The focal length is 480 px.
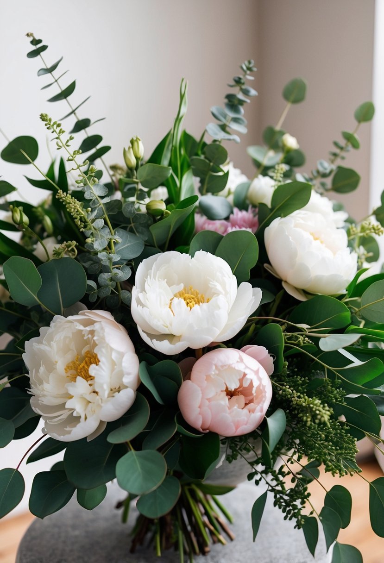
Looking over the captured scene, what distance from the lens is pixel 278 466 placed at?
692 mm

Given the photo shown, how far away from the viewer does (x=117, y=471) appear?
1.06ft

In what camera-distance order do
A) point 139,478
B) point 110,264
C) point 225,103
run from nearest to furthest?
point 139,478, point 110,264, point 225,103

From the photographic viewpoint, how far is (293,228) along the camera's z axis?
45 cm

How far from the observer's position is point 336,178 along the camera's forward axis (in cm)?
69

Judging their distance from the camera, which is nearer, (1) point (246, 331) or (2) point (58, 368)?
(2) point (58, 368)

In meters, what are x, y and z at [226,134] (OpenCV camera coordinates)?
(0.04, -0.17, 0.57)

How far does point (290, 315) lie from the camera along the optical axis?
0.45m

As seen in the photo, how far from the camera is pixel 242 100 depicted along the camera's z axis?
59cm

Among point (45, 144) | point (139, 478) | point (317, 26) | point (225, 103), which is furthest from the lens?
point (317, 26)

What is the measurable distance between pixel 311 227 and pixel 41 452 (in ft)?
1.07

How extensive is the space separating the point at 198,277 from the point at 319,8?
35.4 inches

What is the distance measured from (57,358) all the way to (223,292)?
0.14m

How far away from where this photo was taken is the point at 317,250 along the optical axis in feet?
1.46

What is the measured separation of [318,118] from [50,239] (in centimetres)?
73

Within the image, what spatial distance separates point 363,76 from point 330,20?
0.16 meters

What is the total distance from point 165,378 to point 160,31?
2.74 ft

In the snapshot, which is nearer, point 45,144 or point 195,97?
point 45,144

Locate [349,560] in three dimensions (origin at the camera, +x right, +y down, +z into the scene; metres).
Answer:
(0.14, 0.24, 0.41)

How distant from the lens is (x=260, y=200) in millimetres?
594

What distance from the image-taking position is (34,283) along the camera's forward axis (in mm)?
401

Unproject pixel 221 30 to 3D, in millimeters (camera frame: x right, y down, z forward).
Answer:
(66, -569, 1088)

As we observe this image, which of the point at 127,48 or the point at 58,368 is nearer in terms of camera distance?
the point at 58,368
